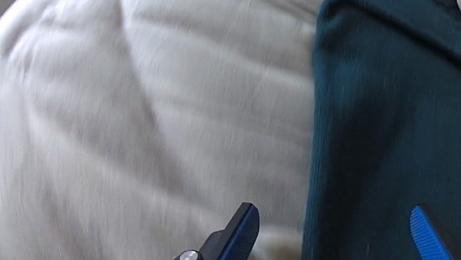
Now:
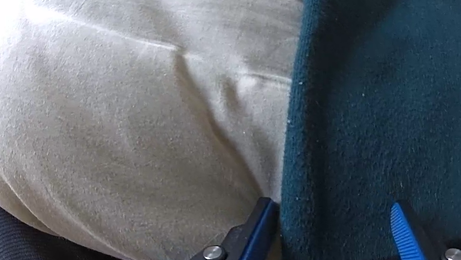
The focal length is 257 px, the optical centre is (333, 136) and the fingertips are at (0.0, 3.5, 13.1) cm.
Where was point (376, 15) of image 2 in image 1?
[383, 150]
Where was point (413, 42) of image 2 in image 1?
[419, 172]
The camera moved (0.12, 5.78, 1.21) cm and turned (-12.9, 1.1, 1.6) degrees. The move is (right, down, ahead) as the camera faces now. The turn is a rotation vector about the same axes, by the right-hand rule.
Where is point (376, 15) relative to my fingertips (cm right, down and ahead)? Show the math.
Same point in image 1: (383, 150)
Lens distortion: too large to triangulate
Estimated depth ≈ 18.0 cm
Right of the camera ≈ 3.3 cm
Down from the camera ≈ -9.2 cm
Offset = (right, down, depth) - fingertips = (3.3, -9.2, 18.0) - (0.0, 3.5, 13.1) = (3.3, -12.7, 4.9) cm
If I closed now, would that point be between the fingertips? no
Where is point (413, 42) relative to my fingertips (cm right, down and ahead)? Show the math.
Same point in image 1: (419, 172)
Lens distortion: too large to triangulate
Estimated depth ≈ 19.1 cm
Right of the camera ≈ 6.5 cm
Down from the camera ≈ -7.6 cm
Offset = (right, down, depth) - fingertips = (6.5, -7.6, 19.1) - (0.0, 3.5, 13.1) = (6.5, -11.1, 6.0) cm
If I closed now, would that point be between the fingertips? no
